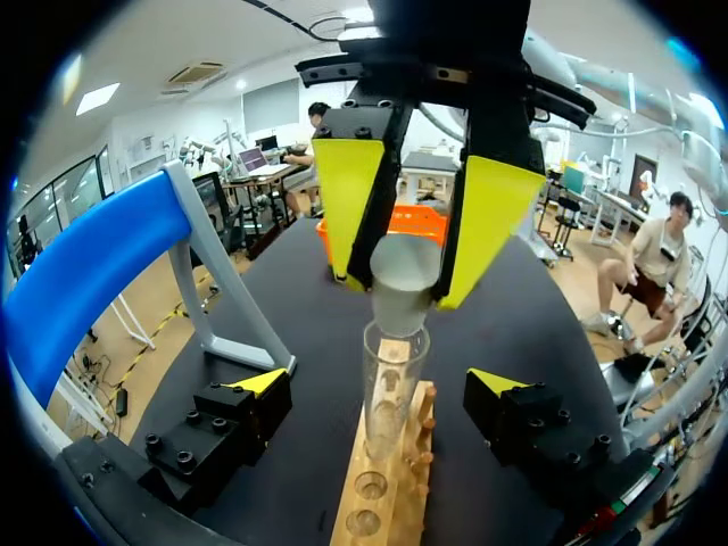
how far away is pixel column 333, row 101 from the camera in this shot
Answer in feet. Approximately 13.2 feet.
Q: distance between pixel column 333, row 101 and pixel column 345, row 407 in feet? Close to 18.4 feet.
How far from the camera would you say pixel column 190, row 361 is in feet? I'd say 0.9 feet.
Report the depth value at pixel column 271, row 240. Answer in feet. I'd say 7.6 feet.
How far away does pixel column 261, row 130 sit from the point where this was shot in feet? Approximately 14.9 feet.
